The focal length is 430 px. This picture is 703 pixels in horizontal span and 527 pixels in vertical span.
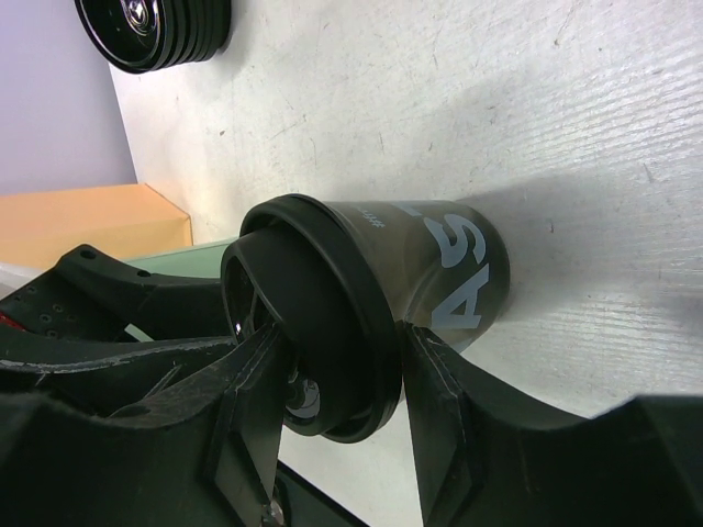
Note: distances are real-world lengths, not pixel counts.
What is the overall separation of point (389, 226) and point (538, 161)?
0.073 metres

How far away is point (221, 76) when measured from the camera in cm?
38.2

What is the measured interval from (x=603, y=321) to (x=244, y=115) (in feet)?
1.016

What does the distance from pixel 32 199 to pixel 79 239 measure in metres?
0.168

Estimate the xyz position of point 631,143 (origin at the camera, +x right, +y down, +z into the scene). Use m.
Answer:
(0.094, -0.040, 0.143)

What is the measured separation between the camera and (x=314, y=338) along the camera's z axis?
0.118 m

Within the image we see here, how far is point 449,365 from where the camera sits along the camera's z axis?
0.334 feet

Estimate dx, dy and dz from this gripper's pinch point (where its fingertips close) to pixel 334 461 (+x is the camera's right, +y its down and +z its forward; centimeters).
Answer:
(-1.0, 15.0, 21.5)

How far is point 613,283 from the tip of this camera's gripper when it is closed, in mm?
100

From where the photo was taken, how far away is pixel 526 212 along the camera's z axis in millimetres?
178

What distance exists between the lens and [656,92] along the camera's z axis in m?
0.134

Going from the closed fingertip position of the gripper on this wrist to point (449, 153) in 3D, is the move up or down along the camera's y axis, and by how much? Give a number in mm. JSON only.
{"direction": "up", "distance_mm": 70}

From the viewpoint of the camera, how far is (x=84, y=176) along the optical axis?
71.2 centimetres

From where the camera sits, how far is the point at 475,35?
0.591 feet

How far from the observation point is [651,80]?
135 millimetres

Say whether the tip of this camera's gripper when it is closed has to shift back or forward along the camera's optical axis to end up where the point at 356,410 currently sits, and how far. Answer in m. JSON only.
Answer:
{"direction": "back", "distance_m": 0.020}

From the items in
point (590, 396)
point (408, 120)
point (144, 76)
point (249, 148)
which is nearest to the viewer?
point (590, 396)

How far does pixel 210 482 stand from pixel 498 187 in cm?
16.2

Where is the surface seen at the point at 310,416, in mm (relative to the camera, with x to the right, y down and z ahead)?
(-12, 47, 131)

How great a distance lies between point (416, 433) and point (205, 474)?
75 millimetres

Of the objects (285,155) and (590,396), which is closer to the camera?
(590,396)

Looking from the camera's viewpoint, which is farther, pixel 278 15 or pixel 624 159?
pixel 278 15

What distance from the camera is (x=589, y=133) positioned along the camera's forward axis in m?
0.153

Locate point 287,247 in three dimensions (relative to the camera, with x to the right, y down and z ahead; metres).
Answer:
(-0.018, -0.004, 0.129)

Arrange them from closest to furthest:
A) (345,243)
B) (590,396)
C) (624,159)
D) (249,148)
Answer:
(345,243) → (624,159) → (590,396) → (249,148)

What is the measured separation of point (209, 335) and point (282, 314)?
138 millimetres
